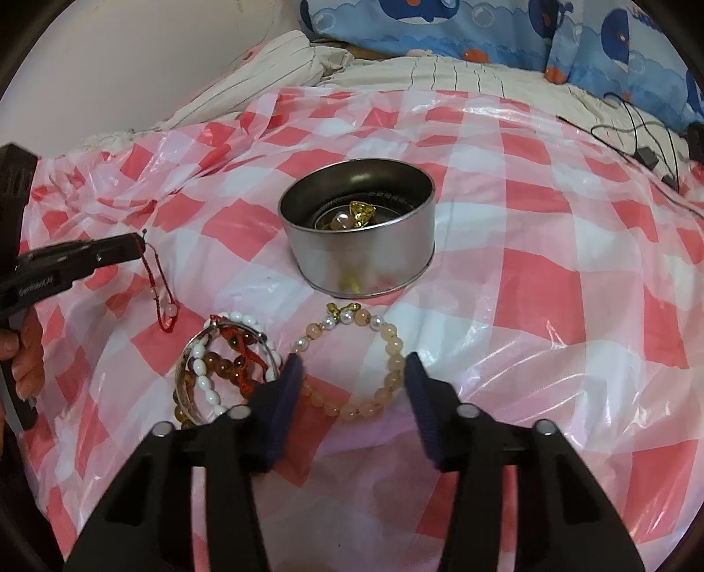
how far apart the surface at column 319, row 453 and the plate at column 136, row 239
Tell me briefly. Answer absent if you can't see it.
absent
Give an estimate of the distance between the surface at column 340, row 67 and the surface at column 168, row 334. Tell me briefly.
Approximately 88.7 centimetres.
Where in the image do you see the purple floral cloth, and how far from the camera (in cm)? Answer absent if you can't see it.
absent
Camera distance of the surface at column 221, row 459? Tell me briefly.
Depth: 5.7 centimetres.
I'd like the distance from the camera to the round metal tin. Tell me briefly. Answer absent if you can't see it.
About 12.7 centimetres from the camera.
